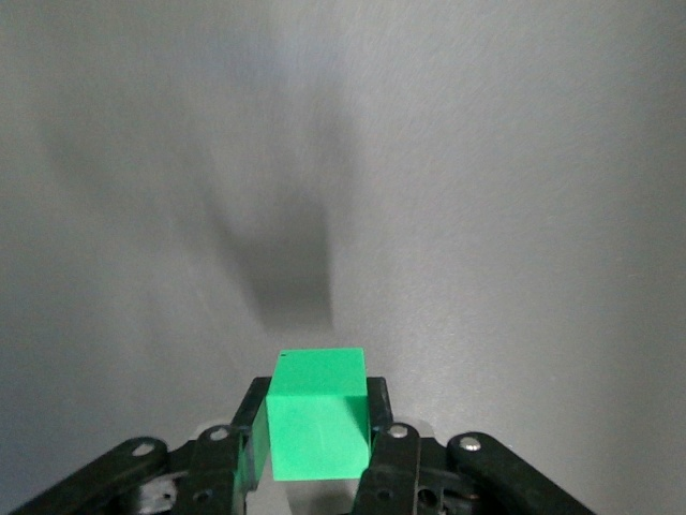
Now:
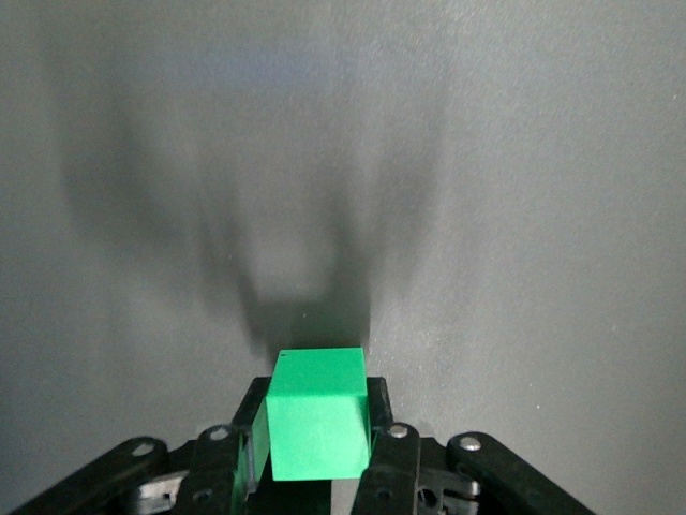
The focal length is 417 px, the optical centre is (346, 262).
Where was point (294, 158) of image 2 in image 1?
[287, 312]
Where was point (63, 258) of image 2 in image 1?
[136, 409]
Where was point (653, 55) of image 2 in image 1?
[525, 195]
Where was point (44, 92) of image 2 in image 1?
[107, 305]
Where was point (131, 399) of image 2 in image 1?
hidden
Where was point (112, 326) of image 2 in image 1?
hidden
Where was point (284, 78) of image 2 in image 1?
[269, 263]
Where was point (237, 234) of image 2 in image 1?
[257, 369]
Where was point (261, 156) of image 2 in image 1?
[263, 315]
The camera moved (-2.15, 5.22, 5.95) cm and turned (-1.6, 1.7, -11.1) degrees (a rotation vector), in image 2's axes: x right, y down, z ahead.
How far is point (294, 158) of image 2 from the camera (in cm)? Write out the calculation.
Match in image 1: (287, 312)
Lens distortion: small
Corrected for the turn = (287, 312) rotated by (1.6, -1.7, 11.1) degrees = (267, 287)
Parallax in y = 287 - 158 = 129 px
Pixels from centre = 287 - 262 = 25 px
Depth = (focal length * move down - pixels from centre * move ahead) / parallax = (417 * 5.22 - 25 * 5.95) / 129 = (2176.74 - 148.75) / 129 = 2027.99 / 129 = 15.7 cm
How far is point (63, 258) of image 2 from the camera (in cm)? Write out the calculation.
Match in image 1: (136, 409)
Lens distortion: small
Corrected for the turn = (136, 409) rotated by (1.6, -1.7, 11.1) degrees = (98, 354)
Parallax in y = 354 - 258 = 96 px
Pixels from centre = 354 - 262 = 92 px
Depth = (focal length * move down - pixels from centre * move ahead) / parallax = (417 * 5.22 - 92 * 5.95) / 96 = (2176.74 - 547.4) / 96 = 1629.34 / 96 = 17.0 cm
